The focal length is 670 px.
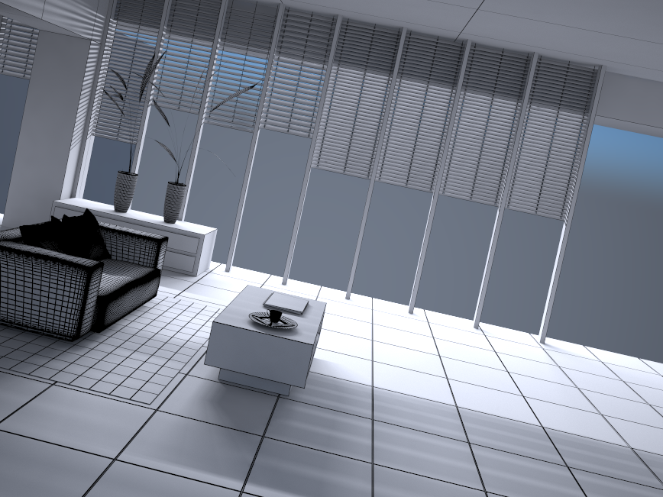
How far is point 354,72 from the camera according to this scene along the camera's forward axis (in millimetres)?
7351

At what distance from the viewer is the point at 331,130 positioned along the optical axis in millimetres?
7447

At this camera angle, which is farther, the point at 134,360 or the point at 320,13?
the point at 320,13

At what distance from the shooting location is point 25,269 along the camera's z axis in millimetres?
4310

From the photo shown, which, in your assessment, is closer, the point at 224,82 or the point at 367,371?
the point at 367,371

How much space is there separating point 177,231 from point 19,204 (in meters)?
1.93

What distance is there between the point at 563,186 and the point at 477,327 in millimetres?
1799

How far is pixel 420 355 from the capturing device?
6.01 m

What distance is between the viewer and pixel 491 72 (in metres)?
7.27

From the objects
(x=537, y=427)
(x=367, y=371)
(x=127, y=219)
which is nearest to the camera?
(x=537, y=427)

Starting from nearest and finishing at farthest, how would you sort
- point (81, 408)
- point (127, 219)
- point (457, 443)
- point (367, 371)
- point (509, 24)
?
point (81, 408), point (457, 443), point (367, 371), point (509, 24), point (127, 219)

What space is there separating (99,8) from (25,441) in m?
5.39

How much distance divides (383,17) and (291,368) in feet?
13.6

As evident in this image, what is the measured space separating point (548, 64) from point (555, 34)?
1.15 metres

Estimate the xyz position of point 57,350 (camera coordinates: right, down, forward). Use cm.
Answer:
(-172, 64, 429)

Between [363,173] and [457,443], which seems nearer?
[457,443]

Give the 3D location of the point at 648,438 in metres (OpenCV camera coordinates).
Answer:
(2.31, 1.37, 5.18)

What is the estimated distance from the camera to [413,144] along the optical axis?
7.41 m

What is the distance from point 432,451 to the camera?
13.4 feet

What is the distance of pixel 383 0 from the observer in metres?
6.10

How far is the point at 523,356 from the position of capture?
6.78 m

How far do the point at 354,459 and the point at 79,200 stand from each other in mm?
5000

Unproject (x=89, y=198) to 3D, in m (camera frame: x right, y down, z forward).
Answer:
(-6.56, -1.34, 18.06)
